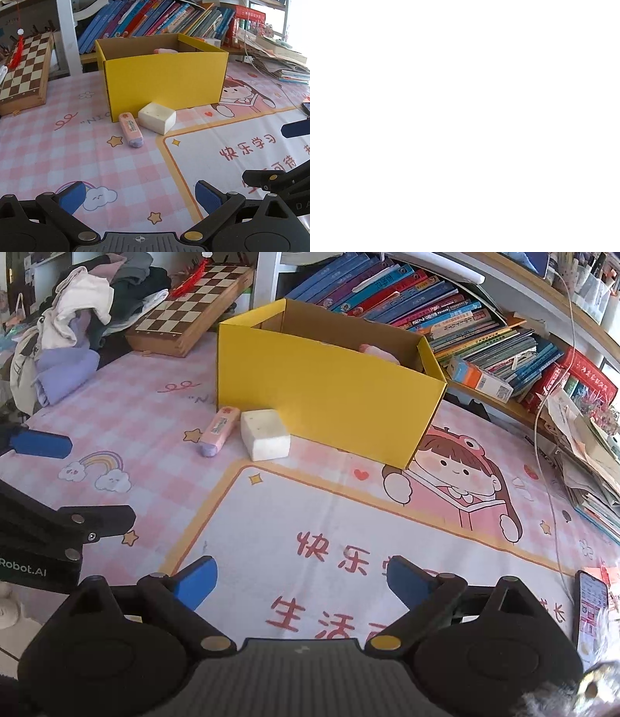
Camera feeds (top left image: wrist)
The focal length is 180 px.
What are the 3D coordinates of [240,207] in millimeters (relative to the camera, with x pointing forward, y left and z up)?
(78, -44, -41)

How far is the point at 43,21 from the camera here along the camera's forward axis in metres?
0.570

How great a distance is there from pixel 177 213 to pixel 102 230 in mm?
87

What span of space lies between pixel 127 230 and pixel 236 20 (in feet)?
2.742

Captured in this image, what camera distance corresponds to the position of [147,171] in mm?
239

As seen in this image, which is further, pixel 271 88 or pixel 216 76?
pixel 271 88

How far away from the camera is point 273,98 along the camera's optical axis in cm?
42.9

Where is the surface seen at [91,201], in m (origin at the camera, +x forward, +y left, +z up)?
(0.198, 0.077, -0.092)

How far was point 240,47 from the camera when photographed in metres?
0.709

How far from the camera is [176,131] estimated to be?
11.98 inches

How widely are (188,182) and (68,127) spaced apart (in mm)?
233

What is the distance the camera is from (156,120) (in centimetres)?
28.9

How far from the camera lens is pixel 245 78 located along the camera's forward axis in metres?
0.519

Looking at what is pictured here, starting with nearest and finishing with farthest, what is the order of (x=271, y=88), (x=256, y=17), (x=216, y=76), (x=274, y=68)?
(x=216, y=76) → (x=271, y=88) → (x=274, y=68) → (x=256, y=17)

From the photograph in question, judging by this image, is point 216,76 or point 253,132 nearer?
point 253,132

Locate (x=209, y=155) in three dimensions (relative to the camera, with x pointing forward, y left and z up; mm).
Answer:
(264, -83, -43)

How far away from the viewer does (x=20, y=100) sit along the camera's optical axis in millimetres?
338

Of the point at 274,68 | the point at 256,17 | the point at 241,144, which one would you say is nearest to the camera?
the point at 241,144

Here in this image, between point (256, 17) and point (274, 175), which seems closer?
point (274, 175)

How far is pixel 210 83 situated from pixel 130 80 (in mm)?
161

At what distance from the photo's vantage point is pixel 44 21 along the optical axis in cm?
57.2

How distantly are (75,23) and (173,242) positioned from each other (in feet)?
1.970

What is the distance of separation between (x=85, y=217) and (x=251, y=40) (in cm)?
78.1
